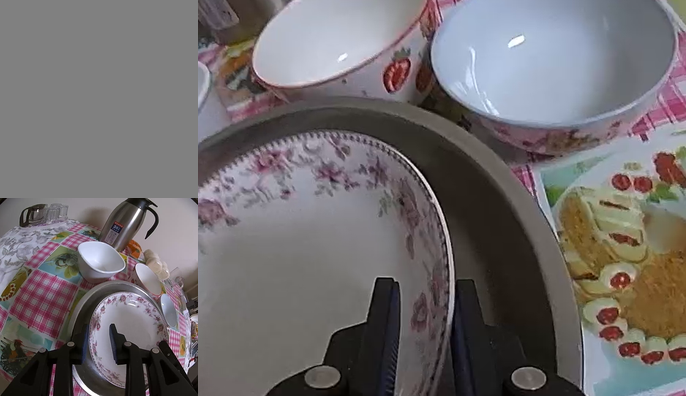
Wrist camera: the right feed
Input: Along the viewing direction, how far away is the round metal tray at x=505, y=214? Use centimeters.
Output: 14.7 centimeters
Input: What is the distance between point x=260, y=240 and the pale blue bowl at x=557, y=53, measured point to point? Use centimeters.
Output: 18.0 centimeters
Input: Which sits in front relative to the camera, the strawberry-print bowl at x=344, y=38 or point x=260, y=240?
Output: point x=260, y=240
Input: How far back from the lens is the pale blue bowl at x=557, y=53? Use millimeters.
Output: 229 millimeters
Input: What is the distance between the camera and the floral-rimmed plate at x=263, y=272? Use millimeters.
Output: 192 millimeters
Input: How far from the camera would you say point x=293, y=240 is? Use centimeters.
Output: 19.4 centimeters
